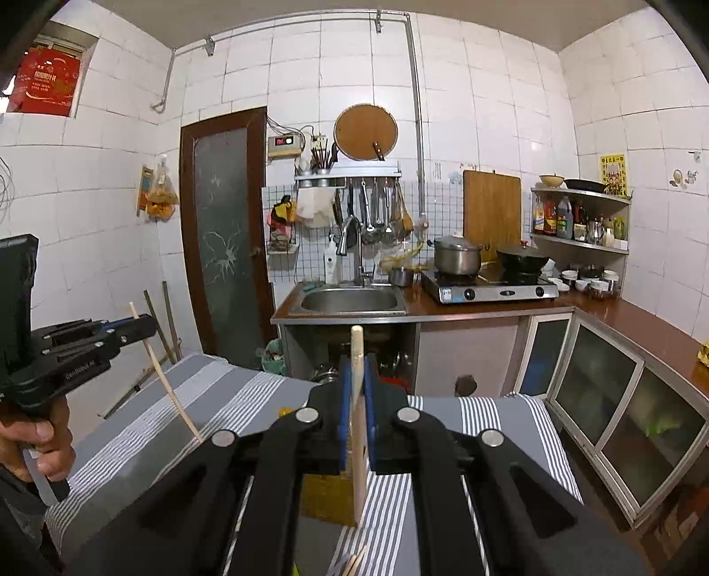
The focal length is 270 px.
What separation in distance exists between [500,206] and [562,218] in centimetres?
44.8

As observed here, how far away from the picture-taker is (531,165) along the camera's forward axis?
1.414 m

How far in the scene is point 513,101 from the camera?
128.5 cm

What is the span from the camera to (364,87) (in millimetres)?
1298

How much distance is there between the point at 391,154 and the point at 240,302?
1.333 meters

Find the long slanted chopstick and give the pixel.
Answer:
(168, 386)

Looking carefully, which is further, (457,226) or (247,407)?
(457,226)

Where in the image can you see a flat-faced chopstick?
(357,363)

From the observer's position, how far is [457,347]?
3.910ft

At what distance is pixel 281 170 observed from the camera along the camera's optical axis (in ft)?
4.746

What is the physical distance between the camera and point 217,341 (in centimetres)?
180.1

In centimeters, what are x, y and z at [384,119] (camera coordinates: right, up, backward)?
(16.8, 98.8, -134.6)

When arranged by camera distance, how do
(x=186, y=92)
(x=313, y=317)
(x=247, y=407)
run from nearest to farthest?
(x=247, y=407) < (x=313, y=317) < (x=186, y=92)

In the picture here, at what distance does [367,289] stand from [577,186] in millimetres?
1477

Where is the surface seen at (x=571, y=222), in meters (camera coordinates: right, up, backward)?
(1.378, 0.436, -1.293)

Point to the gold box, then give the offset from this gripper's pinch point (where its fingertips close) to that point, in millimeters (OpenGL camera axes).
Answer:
[328,496], offset (-35, -224, -143)

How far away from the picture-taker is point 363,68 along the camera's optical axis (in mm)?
1258

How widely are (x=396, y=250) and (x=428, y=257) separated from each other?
8.16 inches

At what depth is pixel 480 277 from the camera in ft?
4.213

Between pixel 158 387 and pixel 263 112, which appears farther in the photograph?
pixel 263 112
